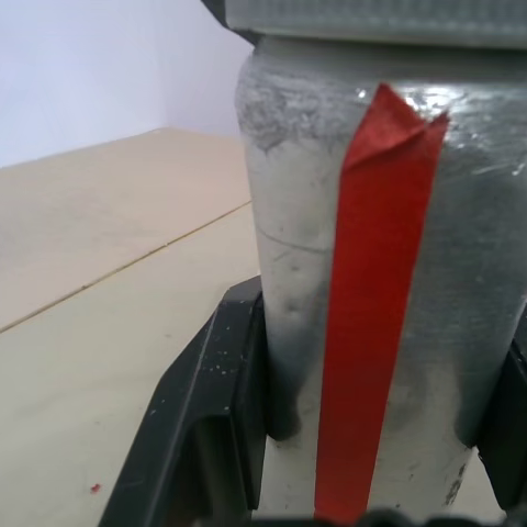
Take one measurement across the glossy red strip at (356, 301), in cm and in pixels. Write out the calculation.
Actual size: about 1.0 cm
Opposite edges: (329, 296), (404, 311)
Size in the image = sqrt((404 - 329)^2 + (311 - 296)^2) = 76 px
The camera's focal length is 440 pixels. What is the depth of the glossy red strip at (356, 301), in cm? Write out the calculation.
Distance from the camera = focal length * actual size / size in the image = 440 * 1.0 / 76 = 5.8 cm
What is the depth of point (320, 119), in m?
0.055
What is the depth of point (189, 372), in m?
0.065
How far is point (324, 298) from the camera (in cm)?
6.0
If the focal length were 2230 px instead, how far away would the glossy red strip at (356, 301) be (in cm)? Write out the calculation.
Distance from the camera = focal length * actual size / size in the image = 2230 * 1.0 / 76 = 29.3 cm
